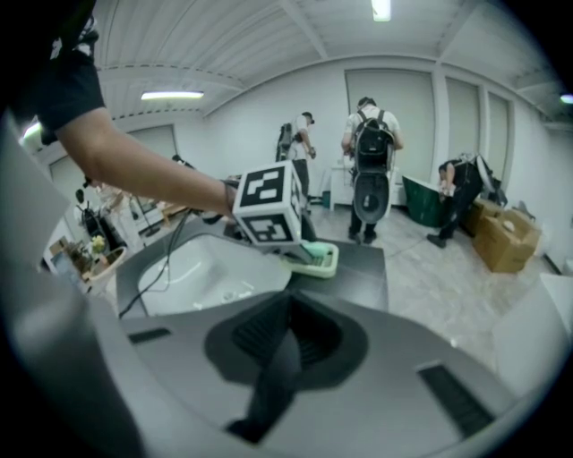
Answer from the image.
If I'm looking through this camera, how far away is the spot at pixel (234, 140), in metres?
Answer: 3.192
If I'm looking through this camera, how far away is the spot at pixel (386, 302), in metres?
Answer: 0.184
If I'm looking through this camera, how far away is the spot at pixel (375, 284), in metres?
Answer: 0.217
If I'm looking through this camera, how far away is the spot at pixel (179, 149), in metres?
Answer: 2.953
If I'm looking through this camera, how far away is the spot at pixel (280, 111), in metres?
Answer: 2.346
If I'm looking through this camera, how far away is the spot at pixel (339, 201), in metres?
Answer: 2.210
